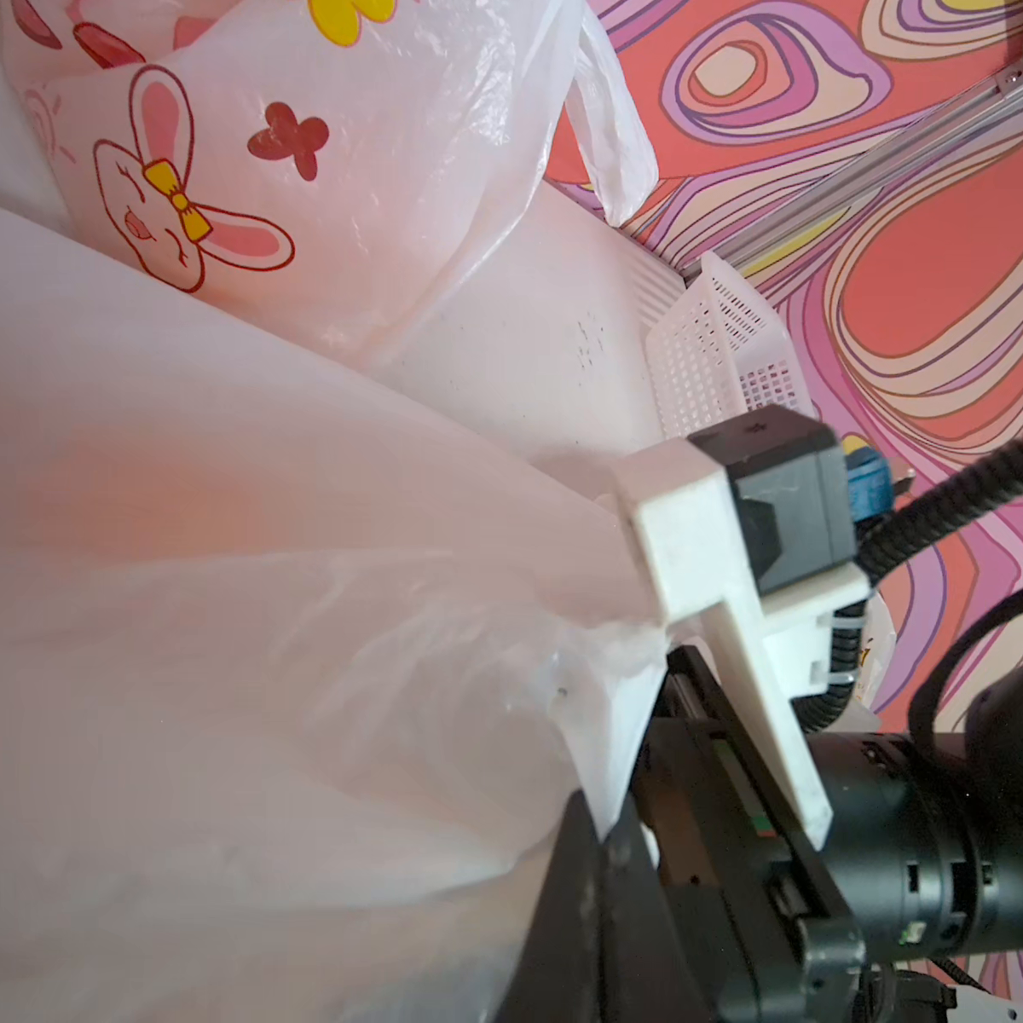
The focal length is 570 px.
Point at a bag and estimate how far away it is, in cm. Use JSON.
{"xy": [296, 154], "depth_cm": 20.9}
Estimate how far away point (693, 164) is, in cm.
67.4
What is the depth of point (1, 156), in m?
0.223
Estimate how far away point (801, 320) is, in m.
0.796
